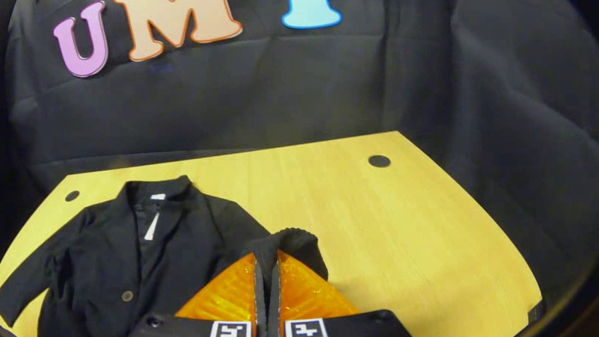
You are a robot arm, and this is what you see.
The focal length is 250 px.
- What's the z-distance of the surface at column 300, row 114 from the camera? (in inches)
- 28 inches
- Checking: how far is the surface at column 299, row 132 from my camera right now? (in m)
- 0.74 meters
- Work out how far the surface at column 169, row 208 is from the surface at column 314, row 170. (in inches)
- 13 inches
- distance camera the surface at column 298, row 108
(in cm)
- 70 centimeters
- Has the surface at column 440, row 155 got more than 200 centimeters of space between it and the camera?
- No
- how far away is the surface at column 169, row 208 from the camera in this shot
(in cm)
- 42 centimeters
